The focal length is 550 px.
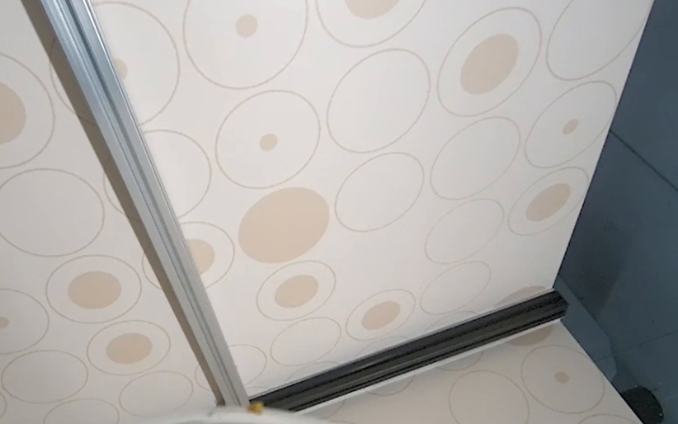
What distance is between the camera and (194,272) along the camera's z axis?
1.893 feet

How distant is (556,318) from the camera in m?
0.913

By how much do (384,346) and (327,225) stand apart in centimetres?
28.9

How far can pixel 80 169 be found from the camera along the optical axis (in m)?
0.482

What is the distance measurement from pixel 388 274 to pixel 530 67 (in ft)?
0.912

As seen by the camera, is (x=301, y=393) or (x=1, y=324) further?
(x=301, y=393)

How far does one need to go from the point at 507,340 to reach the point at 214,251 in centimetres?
51.4

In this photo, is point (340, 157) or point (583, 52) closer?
point (340, 157)

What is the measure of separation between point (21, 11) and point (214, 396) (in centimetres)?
56.0

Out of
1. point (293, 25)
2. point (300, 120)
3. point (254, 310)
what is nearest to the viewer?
point (293, 25)

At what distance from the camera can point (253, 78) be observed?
1.637ft

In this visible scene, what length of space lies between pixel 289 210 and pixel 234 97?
15.2 centimetres

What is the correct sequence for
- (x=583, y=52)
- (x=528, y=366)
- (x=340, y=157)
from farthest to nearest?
1. (x=528, y=366)
2. (x=583, y=52)
3. (x=340, y=157)

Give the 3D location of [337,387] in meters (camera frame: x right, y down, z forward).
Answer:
(-0.006, 0.250, 0.832)

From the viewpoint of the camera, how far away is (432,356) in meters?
0.865

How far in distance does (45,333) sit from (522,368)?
0.673m

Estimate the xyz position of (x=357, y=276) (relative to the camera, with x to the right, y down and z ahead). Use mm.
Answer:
(19, 80, 728)

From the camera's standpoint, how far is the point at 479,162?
68.0cm

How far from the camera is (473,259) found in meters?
0.799

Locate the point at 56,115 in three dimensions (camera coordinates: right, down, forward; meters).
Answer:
(-0.241, -0.078, 0.443)

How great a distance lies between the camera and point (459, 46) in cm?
56.7

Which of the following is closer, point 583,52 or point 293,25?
point 293,25

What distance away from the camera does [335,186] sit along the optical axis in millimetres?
616
